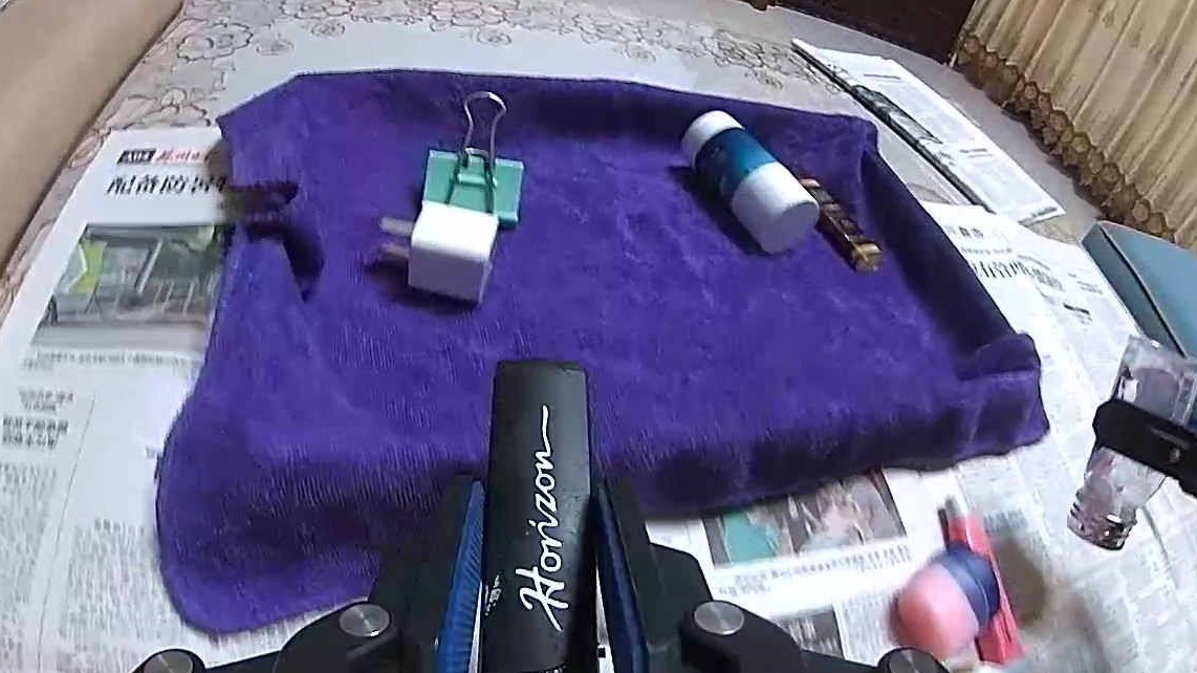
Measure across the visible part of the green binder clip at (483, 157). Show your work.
True size ≈ 3.9 cm
Edges: (431, 150), (521, 162)
Size in pixels = √((521 - 431)² + (162 - 150)²) = 91 px
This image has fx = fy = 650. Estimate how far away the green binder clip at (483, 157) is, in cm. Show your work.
Distance from the camera = focal length × true size / size in pixels = 650 × 3.9 / 91 = 27.9 cm
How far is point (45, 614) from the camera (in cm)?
13.7
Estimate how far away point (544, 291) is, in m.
0.254
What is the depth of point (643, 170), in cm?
32.8
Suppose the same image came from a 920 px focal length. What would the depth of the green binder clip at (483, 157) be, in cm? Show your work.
Distance from the camera = focal length × true size / size in pixels = 920 × 3.9 / 91 = 39.4 cm
